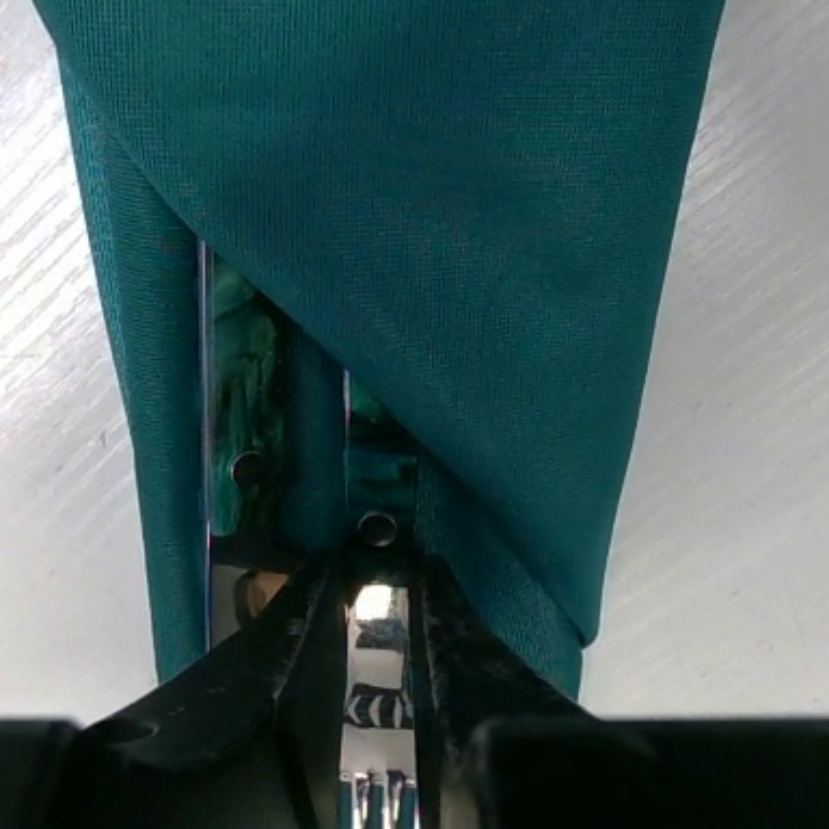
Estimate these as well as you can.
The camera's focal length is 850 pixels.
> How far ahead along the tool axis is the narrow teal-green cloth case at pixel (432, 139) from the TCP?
Roughly 0.8 inches.
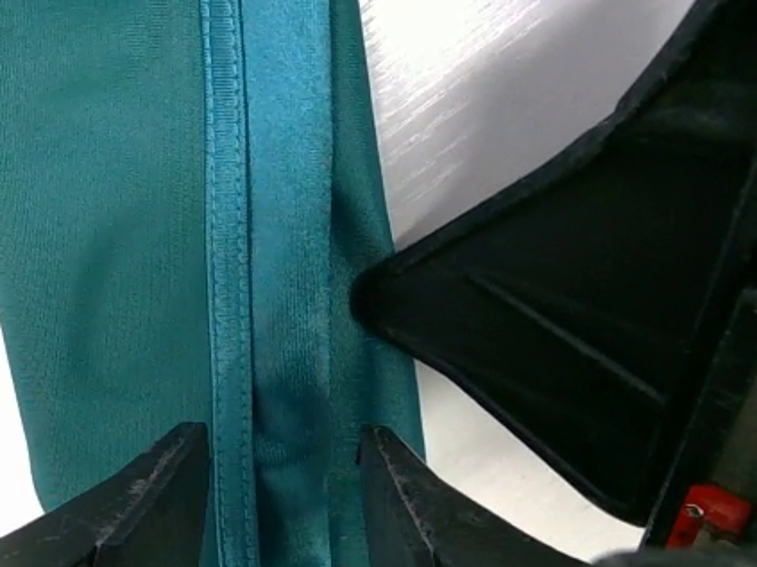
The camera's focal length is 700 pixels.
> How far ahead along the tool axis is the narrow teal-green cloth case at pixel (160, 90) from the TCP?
Roughly 2.2 inches.
